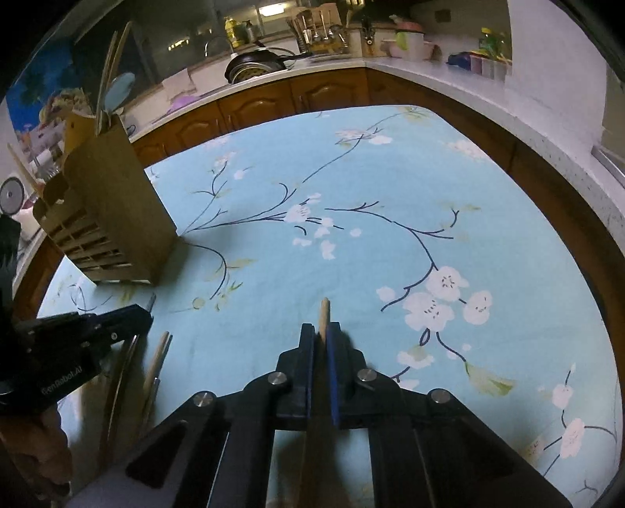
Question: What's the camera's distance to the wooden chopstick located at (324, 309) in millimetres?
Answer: approximately 132 millimeters

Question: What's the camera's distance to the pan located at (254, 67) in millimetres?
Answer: approximately 822 millimeters

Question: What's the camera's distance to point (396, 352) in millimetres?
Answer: approximately 112 millimeters

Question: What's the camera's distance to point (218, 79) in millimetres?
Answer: approximately 1133 millimeters

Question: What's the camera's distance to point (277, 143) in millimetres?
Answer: approximately 300 millimeters

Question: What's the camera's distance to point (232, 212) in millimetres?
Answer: approximately 215 millimeters

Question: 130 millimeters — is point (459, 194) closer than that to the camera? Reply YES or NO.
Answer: NO

